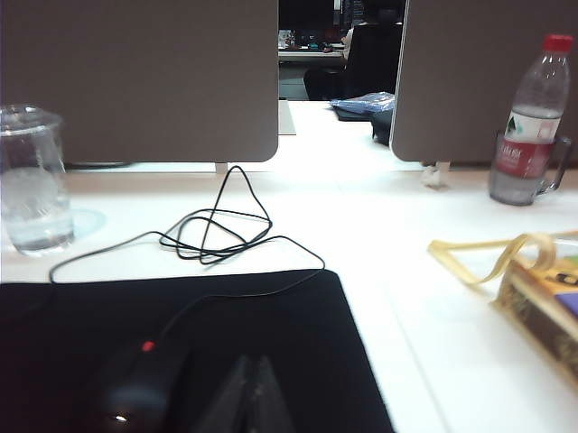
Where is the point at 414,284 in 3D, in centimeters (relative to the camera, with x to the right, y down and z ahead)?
(12.6, 7.3, 43.1)

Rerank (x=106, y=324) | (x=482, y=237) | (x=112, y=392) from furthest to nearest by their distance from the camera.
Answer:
(x=482, y=237)
(x=106, y=324)
(x=112, y=392)

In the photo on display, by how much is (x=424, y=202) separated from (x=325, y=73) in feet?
9.021

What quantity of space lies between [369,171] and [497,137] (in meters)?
0.218

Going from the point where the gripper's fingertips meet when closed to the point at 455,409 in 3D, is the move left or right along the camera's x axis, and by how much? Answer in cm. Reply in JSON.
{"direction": "right", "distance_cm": 12.3}

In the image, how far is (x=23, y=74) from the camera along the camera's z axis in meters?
0.637

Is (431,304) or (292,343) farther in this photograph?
(431,304)

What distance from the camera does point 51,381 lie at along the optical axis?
0.305 m

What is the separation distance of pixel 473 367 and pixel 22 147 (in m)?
0.467

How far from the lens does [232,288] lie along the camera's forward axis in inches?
16.29

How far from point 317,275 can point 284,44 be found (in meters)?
3.502

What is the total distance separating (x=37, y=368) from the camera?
315mm

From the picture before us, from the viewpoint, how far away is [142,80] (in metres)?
0.650

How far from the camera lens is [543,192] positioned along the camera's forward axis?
0.674 meters

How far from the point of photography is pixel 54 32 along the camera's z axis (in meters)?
0.611

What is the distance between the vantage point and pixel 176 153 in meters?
0.711

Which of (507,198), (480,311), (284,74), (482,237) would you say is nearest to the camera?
(480,311)

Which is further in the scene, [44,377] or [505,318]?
[505,318]

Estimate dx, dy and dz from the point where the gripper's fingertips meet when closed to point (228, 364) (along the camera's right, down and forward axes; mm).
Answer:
(-42, 79, 224)

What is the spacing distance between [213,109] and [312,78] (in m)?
2.758

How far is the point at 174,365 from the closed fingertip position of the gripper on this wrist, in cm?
22.2

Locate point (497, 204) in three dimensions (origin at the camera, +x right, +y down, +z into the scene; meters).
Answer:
(0.311, -0.017, 0.633)

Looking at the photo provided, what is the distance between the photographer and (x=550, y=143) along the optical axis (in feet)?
1.915

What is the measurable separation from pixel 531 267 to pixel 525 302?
1.26 inches

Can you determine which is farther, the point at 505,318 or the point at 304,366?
the point at 505,318

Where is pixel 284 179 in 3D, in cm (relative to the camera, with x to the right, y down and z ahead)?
(-1.8, -6.1, 71.3)

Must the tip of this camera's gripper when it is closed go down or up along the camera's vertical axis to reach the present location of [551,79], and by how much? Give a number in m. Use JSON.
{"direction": "up", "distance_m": 0.216}
